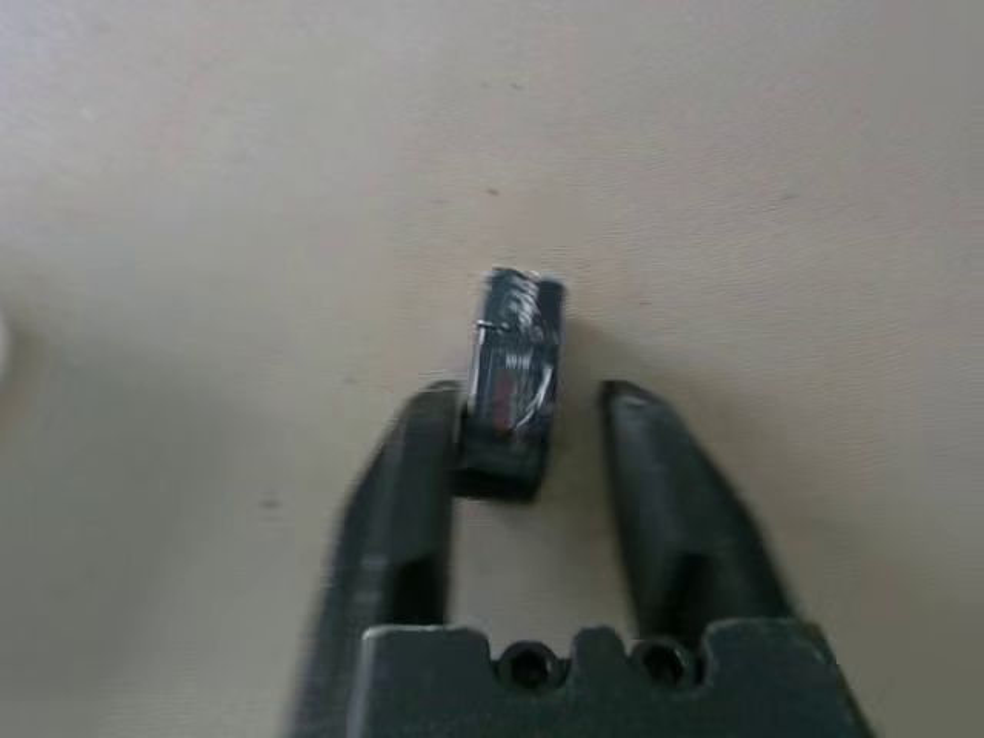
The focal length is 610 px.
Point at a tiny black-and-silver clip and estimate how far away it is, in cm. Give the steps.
Position in the image: (515, 340)
Opposite edges: (494, 499), (530, 274)
Size in pixels = sqrt((530 - 494)^2 + (499 - 274)^2) = 228 px
Real size ≈ 4.1 cm
Depth = focal length * real size / size in pixels = 610 * 4.1 / 228 = 11.0 cm
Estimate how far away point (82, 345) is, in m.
0.130
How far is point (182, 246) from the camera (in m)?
0.136
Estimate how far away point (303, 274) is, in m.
0.132
